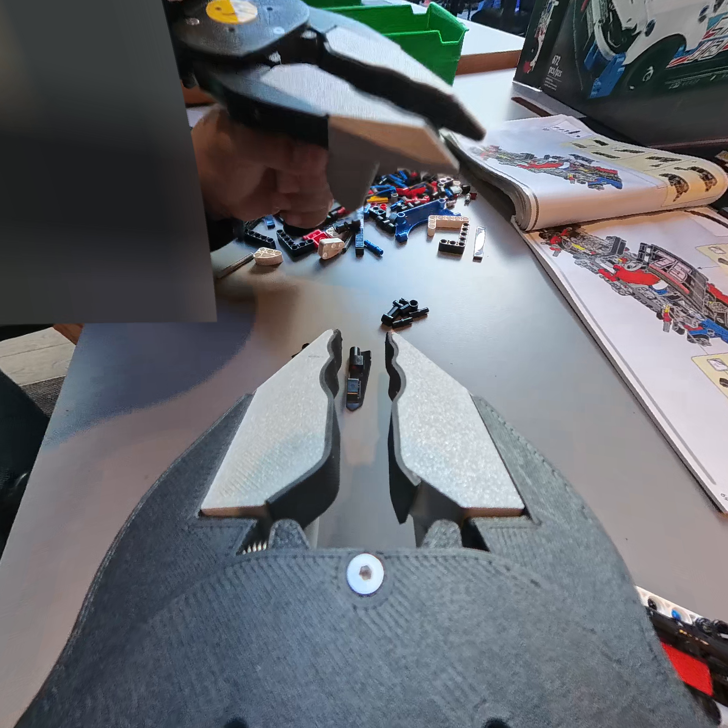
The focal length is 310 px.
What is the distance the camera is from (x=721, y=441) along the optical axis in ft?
0.564

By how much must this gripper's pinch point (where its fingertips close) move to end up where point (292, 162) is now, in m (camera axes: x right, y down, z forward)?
(-0.040, -0.100, 0.020)

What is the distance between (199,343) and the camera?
228 millimetres

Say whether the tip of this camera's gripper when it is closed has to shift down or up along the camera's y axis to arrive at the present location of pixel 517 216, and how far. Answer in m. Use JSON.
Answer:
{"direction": "up", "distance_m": 0.129}

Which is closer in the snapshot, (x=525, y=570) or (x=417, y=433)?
(x=525, y=570)

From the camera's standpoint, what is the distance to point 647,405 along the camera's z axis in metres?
0.186

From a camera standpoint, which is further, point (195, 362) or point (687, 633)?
point (195, 362)

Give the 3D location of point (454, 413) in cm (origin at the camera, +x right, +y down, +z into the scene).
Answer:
(2.6, 1.4, 8.8)

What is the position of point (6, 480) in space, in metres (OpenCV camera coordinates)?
(-0.225, 0.074, 0.192)

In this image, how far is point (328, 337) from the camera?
0.413 ft

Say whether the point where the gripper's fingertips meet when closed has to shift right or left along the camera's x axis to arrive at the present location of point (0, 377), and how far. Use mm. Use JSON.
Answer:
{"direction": "left", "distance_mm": 275}

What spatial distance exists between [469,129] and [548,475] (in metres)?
0.171

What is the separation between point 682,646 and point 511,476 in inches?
4.14

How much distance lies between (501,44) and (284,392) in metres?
0.901

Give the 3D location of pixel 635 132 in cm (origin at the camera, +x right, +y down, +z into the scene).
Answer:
(35.5, -30.2, 39.9)

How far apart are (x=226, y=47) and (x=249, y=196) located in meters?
0.079

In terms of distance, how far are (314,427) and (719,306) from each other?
0.321 meters

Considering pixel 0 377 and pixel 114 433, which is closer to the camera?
pixel 114 433

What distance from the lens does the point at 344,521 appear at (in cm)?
15.7

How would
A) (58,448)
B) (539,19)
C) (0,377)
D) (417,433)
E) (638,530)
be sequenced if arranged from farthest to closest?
(539,19) → (0,377) → (58,448) → (638,530) → (417,433)

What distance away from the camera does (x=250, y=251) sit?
0.294 m

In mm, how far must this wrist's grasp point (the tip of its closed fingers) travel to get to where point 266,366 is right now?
94

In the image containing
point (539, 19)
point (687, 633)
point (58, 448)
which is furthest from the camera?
point (539, 19)

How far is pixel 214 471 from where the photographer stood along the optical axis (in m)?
0.071

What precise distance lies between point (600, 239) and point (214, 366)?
0.346 meters

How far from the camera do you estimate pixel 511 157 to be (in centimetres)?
34.4

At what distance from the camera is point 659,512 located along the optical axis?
0.155 metres
